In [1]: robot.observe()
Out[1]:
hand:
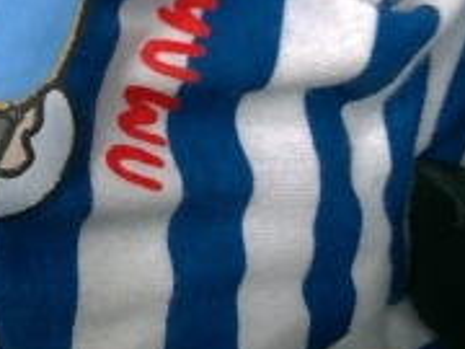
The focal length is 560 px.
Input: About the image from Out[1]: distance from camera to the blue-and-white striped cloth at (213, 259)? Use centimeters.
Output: 6.1
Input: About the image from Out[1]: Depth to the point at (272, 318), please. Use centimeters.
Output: 6.7
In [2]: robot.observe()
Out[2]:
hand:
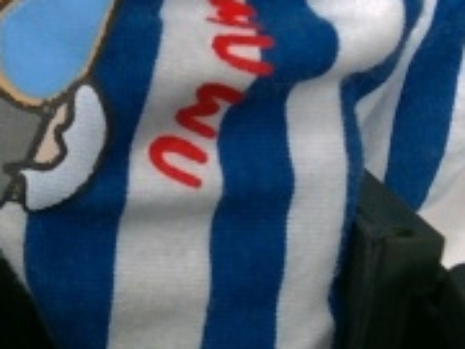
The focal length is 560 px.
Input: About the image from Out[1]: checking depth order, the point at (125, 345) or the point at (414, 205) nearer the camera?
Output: point at (125, 345)
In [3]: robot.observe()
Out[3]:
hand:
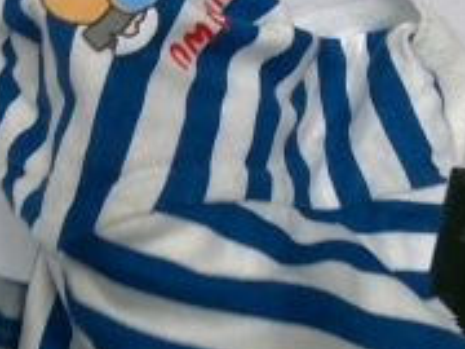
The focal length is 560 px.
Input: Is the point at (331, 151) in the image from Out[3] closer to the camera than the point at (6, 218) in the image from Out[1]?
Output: No.
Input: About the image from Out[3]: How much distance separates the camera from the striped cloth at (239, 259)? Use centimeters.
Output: 12.4
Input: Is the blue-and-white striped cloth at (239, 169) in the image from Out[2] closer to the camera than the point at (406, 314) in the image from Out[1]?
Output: Yes.
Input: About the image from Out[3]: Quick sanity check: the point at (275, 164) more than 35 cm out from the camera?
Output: No.
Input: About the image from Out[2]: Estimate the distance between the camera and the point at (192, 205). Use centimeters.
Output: 6.3
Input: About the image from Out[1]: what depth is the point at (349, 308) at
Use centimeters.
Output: 7.4
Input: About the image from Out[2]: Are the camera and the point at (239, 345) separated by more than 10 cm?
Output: No.
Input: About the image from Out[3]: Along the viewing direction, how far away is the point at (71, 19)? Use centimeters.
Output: 12.3
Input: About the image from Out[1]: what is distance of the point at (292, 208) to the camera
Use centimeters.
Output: 6.4
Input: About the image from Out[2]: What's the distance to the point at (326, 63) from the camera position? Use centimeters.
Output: 6.6
